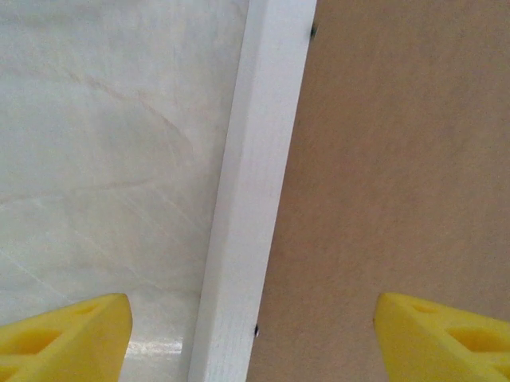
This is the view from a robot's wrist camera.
Query: How far laterally do the gripper fingers have to travel to be aligned with the brown backing board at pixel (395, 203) in m? Format: JSON Positive means right.
Result: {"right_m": 0.078}
Query: How far forward along the tool axis does the brown backing board sit relative to the gripper's fingertips in m? Format: JSON
Result: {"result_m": 0.080}
